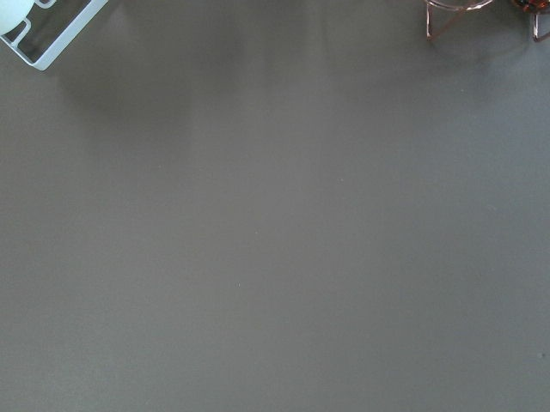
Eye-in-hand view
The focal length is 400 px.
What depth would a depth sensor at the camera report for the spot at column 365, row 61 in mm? The spot at column 365, row 61 sits about 329mm away.
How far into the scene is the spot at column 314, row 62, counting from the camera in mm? I'd say 330mm.
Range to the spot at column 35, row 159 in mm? Close to 334mm.
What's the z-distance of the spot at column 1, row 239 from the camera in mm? Somewhere near 337mm.
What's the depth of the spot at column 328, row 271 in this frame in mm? The depth is 335mm.
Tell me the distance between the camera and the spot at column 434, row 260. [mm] The depth is 334mm.
